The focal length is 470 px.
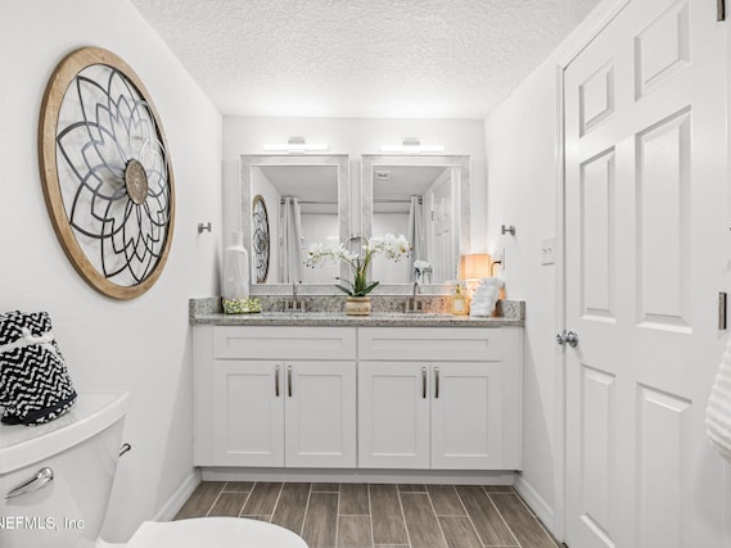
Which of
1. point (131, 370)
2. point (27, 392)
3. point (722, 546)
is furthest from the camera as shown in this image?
point (131, 370)

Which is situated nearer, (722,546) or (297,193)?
(722,546)

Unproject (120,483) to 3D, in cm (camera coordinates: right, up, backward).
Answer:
(-92, -79, -173)

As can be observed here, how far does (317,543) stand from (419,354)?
1044 mm

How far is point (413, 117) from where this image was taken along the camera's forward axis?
3156 millimetres

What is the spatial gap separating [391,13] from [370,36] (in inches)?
7.6

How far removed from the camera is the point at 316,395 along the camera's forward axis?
8.40 feet

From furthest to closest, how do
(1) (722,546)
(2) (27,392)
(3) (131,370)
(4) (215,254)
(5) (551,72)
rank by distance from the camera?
(4) (215,254)
(5) (551,72)
(3) (131,370)
(1) (722,546)
(2) (27,392)

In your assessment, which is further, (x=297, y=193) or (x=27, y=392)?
(x=297, y=193)

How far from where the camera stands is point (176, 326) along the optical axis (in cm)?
231

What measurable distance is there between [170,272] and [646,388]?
200cm

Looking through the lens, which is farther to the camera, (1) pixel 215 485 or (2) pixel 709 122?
(1) pixel 215 485

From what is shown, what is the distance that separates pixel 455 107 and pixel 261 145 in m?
1.30

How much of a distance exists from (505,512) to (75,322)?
6.87ft

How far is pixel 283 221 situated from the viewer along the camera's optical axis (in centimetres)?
319

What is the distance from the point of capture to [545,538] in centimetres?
209

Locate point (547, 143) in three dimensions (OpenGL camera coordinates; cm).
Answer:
(87, 62, -225)

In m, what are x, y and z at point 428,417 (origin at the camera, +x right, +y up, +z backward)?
(0.34, -0.79, -2.56)

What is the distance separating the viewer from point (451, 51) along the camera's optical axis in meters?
2.25

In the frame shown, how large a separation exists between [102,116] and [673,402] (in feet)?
6.67

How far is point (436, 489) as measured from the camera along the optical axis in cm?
255

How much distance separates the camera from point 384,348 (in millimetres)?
2572

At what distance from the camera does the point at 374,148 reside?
3173 millimetres
